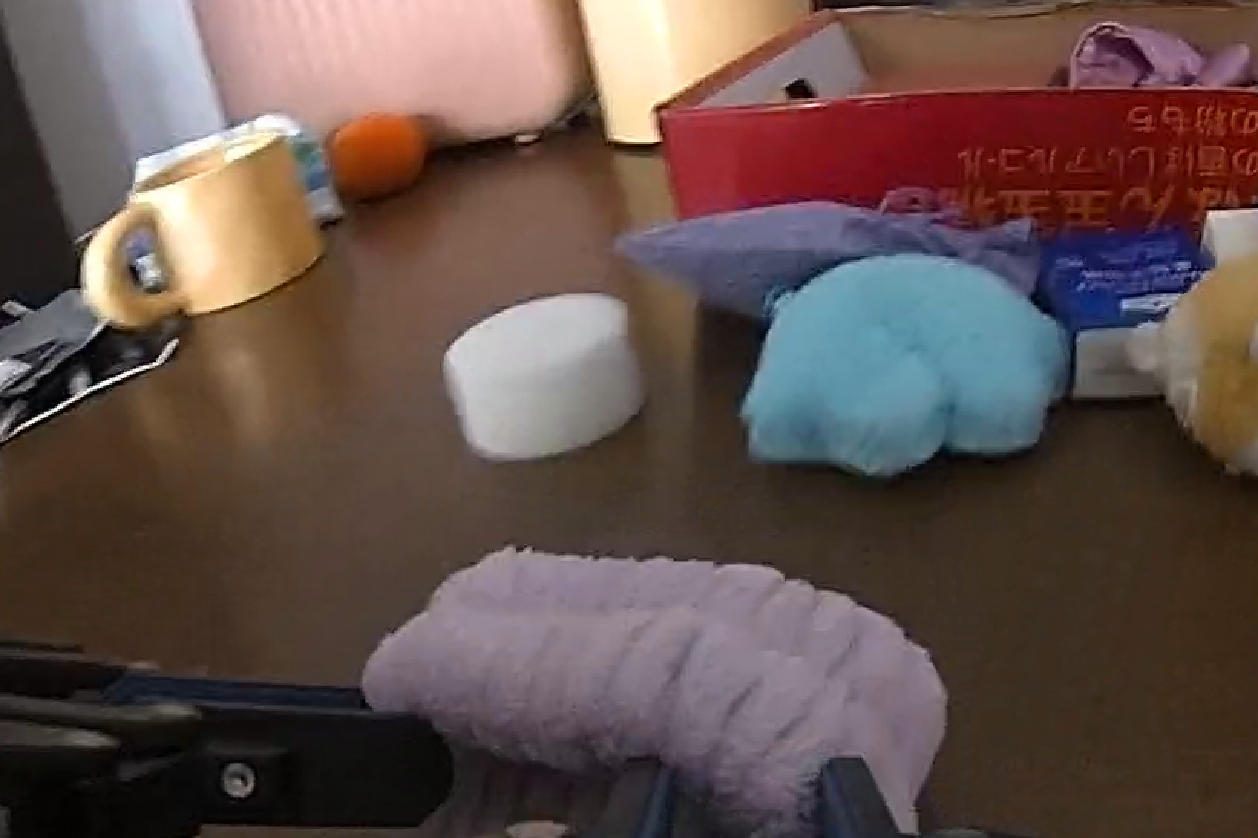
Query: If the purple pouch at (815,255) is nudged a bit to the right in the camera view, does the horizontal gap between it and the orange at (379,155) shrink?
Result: no
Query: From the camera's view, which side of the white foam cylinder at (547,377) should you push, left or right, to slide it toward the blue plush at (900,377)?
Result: left
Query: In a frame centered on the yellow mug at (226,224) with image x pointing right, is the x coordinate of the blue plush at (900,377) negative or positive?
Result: positive
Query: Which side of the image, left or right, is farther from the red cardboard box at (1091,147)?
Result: left
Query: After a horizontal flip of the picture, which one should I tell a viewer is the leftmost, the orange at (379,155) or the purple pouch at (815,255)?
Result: the purple pouch
